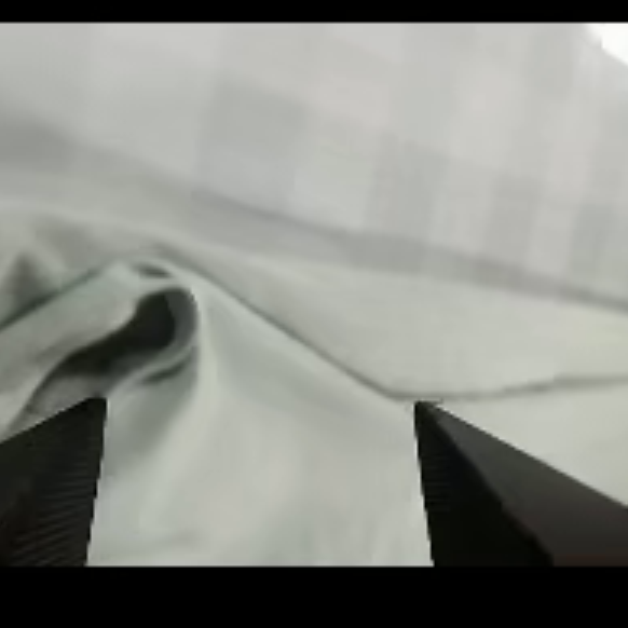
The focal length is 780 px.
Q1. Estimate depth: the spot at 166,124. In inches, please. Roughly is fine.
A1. About 9 inches.

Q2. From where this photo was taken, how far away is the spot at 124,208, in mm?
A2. Somewhere near 216 millimeters.

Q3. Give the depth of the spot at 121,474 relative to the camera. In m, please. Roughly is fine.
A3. Somewhere near 0.23 meters.

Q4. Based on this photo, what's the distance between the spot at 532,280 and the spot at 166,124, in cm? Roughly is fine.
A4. It's about 21 centimeters.

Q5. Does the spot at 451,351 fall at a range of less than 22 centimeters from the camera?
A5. No

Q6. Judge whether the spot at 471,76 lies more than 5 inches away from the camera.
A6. Yes

